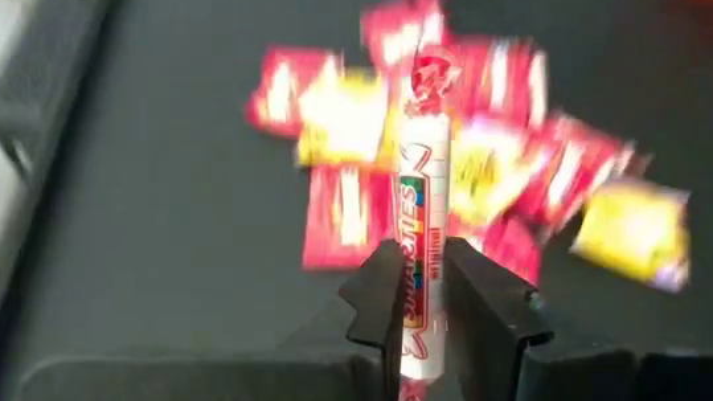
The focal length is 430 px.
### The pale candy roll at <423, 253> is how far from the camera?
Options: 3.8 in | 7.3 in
3.8 in

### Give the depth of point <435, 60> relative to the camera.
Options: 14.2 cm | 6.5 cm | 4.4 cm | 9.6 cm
9.6 cm

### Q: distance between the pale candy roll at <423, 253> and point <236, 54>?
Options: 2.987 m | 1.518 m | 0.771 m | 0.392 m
0.392 m

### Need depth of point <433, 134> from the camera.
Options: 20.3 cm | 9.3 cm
9.3 cm

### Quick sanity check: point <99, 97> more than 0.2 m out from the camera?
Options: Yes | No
Yes

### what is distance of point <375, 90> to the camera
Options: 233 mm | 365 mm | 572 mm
365 mm

